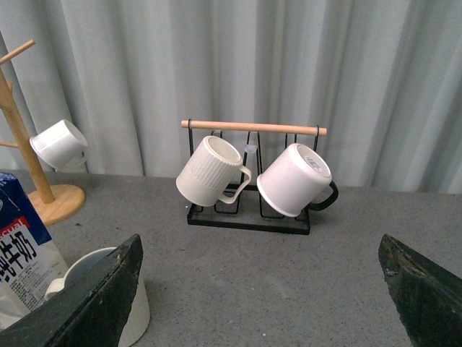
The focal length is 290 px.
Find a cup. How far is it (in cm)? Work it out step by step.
Pixel: (215, 162)
Edge pixels: (196, 204), (234, 148)
Apparent size = √((234 − 196)² + (204 − 148)²) = 68 px
Real size ≈ 11.4 cm
Distance = focal length × real size / apparent size = 290 × 11.4 / 68 = 48.6 cm
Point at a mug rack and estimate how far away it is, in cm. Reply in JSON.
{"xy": [250, 213], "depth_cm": 56.3}
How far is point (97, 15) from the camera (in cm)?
50.2
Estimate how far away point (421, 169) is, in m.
0.625
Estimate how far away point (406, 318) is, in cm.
8.6
